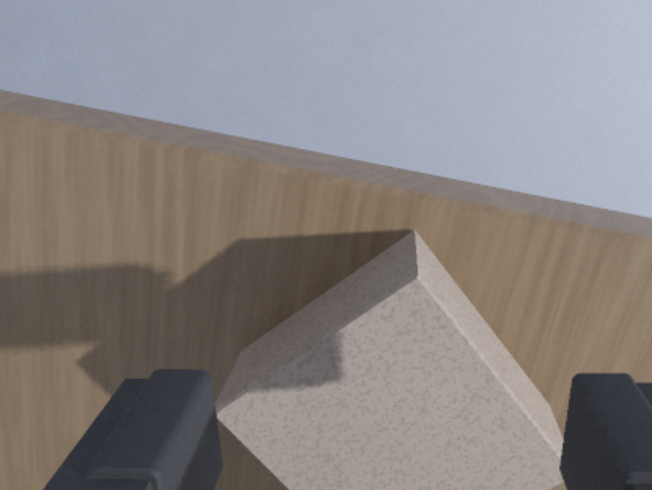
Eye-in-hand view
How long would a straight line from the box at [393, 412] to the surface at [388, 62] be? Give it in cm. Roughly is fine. 71
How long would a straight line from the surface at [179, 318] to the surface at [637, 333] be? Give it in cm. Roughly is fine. 14
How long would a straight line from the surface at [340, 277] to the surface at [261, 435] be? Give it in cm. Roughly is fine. 5
